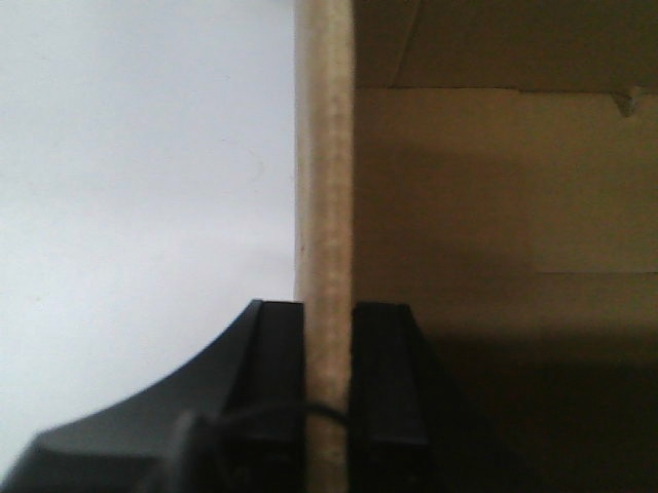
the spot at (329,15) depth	8.6 cm
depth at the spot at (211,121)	43.8 cm
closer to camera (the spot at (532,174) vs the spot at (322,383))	the spot at (322,383)
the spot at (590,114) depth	34.5 cm
